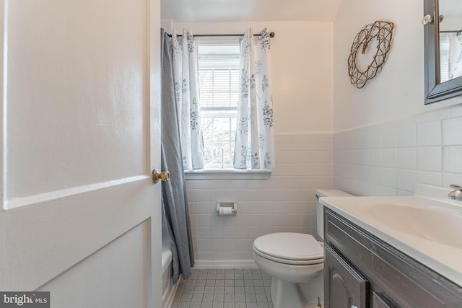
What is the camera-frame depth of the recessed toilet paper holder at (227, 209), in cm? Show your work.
Edge pixels: (216, 208), (236, 208)
Physical span parallel to the image plane ≈ 17.6 cm
Apparent span = 236 - 216 = 20 px
Focal length ≈ 200 px
Distance from the camera = focal length × physical span / apparent span = 200 × 17.6 / 20 = 176.0 cm
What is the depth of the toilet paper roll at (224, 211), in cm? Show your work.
Edge pixels: (218, 210), (232, 210)
Physical span parallel to the image plane ≈ 12.0 cm
Apparent span = 232 - 218 = 14 px
Distance from the camera = focal length × physical span / apparent span = 200 × 12.0 / 14 = 171.4 cm
